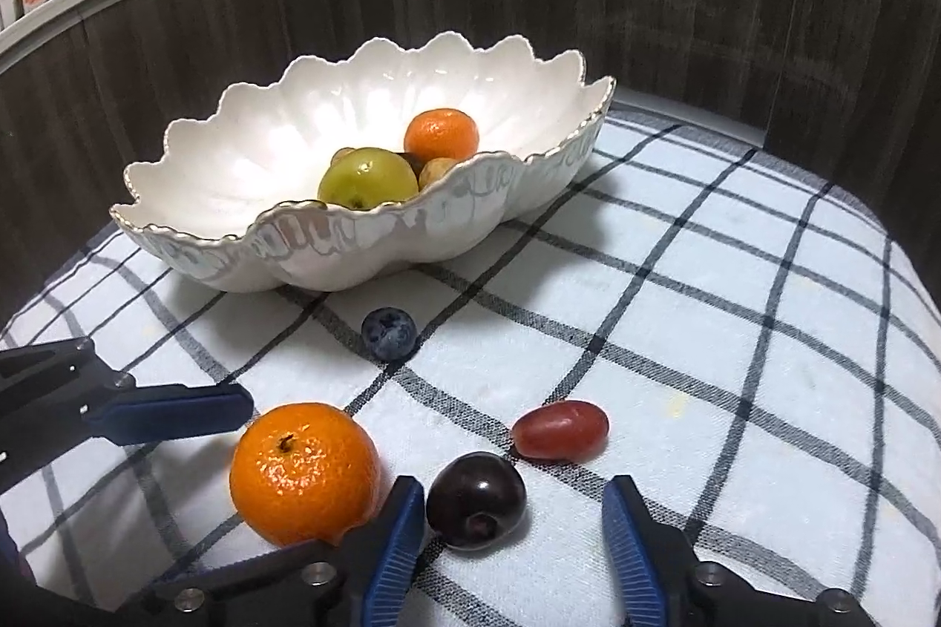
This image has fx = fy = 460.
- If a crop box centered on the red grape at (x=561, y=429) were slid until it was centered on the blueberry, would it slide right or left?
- Left.
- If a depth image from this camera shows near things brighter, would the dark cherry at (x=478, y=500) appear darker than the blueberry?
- No.
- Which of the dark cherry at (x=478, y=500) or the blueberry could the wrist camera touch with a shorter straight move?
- The dark cherry.
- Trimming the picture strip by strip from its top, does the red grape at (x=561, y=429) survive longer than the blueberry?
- Yes.
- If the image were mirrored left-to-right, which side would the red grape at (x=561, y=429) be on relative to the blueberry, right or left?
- Left.
